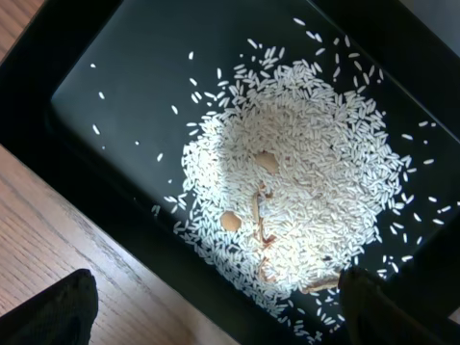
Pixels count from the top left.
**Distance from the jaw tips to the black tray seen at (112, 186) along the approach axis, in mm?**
Around 111 mm to go.

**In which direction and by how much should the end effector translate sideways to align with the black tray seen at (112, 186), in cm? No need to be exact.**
That's 7 cm left.

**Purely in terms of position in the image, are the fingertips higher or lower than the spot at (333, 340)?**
The fingertips are higher in the image.

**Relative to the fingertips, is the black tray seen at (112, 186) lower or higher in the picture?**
The black tray seen at (112, 186) is higher in the picture.

